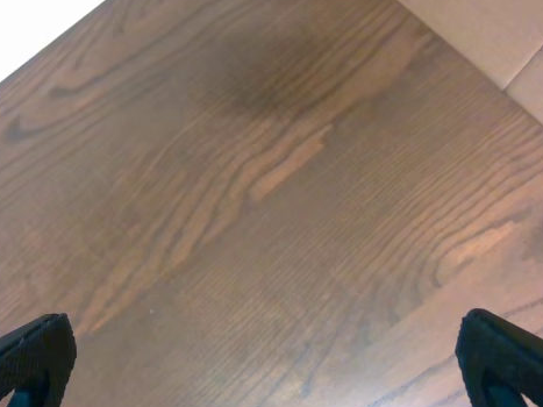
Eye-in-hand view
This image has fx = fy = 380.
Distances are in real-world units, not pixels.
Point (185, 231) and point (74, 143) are 18 centimeters apart.
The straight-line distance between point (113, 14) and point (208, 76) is 17 centimeters.
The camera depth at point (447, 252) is 37 centimeters.
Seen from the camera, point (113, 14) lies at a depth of 48 centimeters.
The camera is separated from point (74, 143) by 45 centimeters.
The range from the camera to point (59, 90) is 47 centimeters.
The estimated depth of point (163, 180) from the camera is 42 centimeters.
